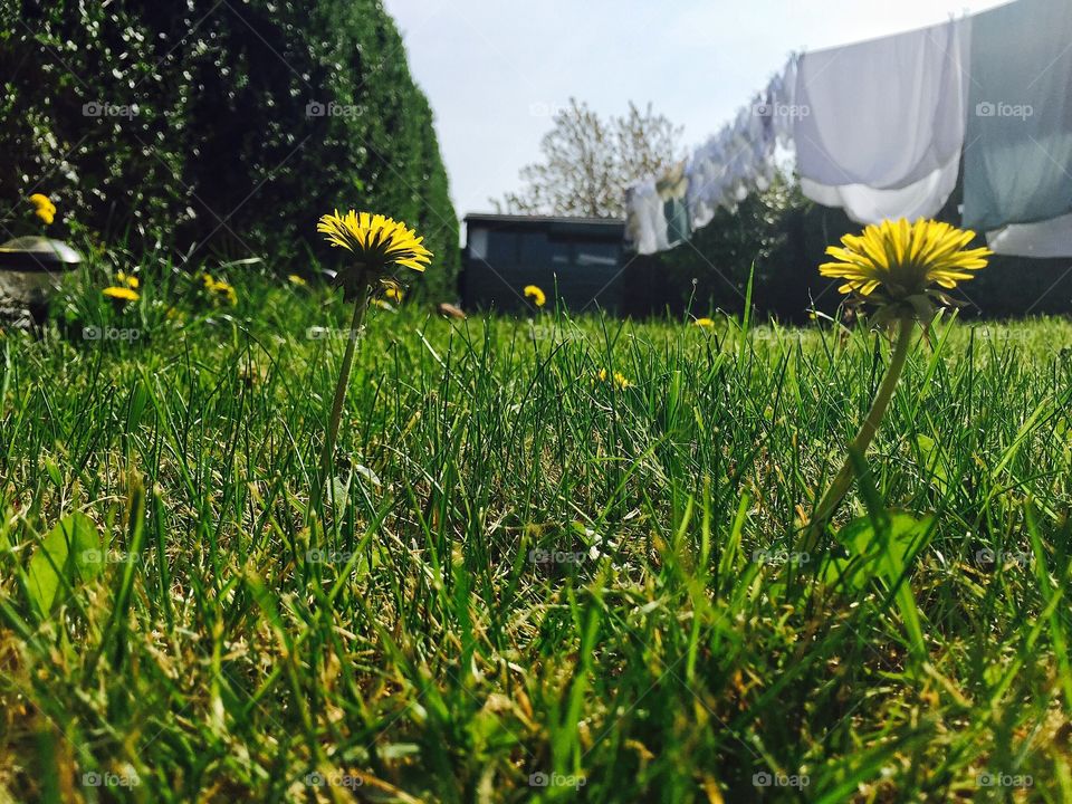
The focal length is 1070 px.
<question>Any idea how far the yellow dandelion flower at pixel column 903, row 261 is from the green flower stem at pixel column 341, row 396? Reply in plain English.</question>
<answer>15.4 centimetres or so.</answer>
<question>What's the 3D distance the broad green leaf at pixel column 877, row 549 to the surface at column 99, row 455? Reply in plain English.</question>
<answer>About 25.7 centimetres.</answer>
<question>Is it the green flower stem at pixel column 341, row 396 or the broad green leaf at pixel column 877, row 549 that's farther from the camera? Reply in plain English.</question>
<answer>Looks like the green flower stem.</answer>
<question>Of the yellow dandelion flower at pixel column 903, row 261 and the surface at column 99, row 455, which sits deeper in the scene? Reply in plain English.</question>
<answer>The surface at column 99, row 455 is the farther one.</answer>
